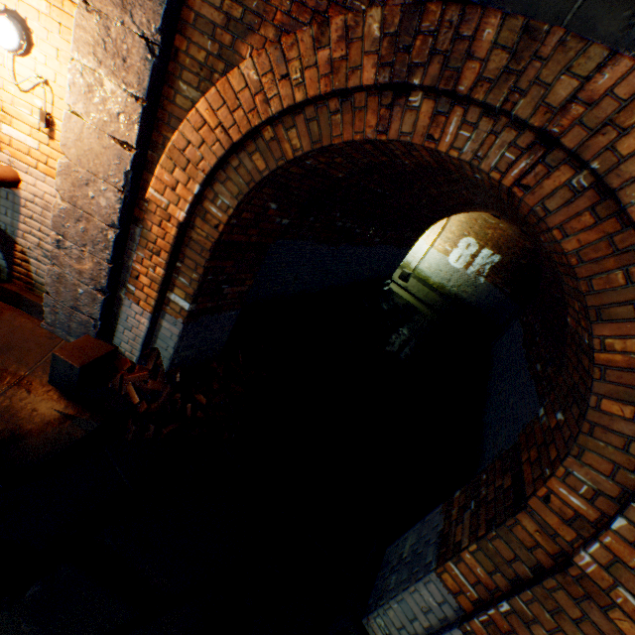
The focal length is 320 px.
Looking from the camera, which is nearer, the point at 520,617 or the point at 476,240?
the point at 520,617

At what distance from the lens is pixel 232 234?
3.14 m

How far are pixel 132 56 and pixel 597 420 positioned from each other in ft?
13.2

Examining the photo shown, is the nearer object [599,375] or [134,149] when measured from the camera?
[599,375]

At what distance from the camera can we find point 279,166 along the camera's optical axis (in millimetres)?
2619

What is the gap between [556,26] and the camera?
5.38 feet

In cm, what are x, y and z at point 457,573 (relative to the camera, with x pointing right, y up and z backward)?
(105, -193, -238)

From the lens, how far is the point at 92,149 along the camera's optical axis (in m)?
2.78

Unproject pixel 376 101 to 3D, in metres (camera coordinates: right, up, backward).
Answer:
(0.41, 1.50, -2.20)

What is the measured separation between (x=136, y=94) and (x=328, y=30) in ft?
5.23

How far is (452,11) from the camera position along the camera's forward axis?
179 cm

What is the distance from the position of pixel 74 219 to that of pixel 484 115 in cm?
358

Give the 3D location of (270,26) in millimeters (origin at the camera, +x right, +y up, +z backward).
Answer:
(-342, 2112, -2303)

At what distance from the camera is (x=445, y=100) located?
2.02m

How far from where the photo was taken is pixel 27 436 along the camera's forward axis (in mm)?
3082

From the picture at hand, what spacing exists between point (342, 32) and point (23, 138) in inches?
122

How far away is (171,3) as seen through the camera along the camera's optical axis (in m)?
2.30

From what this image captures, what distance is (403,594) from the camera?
2.69m

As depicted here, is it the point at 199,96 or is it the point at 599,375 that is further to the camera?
the point at 199,96

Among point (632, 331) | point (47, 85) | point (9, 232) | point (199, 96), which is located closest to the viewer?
point (632, 331)

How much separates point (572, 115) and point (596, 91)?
0.12 m

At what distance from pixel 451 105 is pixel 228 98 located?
1.61 metres

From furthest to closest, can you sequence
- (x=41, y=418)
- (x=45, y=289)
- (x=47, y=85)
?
(x=45, y=289) → (x=41, y=418) → (x=47, y=85)
